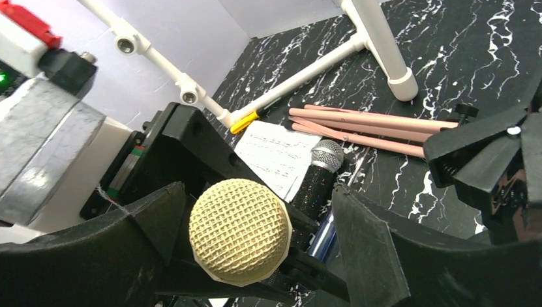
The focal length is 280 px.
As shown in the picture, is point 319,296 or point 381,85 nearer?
point 319,296

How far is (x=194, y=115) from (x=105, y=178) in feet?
0.175

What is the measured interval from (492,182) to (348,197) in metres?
0.052

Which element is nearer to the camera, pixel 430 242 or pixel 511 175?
pixel 430 242

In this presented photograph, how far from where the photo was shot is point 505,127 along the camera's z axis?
110mm

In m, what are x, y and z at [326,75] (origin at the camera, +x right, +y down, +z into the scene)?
(0.117, -0.164, 0.600)

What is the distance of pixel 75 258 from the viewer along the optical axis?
6.5 cm

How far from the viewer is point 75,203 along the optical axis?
125 millimetres

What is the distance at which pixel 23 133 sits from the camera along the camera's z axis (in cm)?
8.3

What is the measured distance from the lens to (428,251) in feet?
0.198

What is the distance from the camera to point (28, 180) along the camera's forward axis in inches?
3.24

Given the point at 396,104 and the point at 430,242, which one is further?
the point at 396,104

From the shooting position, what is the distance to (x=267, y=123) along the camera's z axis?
62.5 centimetres

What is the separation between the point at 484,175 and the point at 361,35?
0.512 meters

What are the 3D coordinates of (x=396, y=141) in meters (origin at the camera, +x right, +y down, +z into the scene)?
(0.178, -0.018, 0.402)

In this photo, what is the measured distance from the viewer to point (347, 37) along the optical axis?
0.633m

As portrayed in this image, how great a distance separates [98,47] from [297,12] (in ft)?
1.764

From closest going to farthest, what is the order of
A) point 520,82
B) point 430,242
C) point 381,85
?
point 430,242
point 520,82
point 381,85

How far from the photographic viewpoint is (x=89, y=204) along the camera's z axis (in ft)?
0.425

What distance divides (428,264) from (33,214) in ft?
0.359

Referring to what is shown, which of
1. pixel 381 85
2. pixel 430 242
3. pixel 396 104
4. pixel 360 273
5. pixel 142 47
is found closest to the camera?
pixel 430 242

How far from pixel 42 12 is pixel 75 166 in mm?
755

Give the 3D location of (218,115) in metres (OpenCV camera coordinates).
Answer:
(-0.126, -0.091, 0.672)
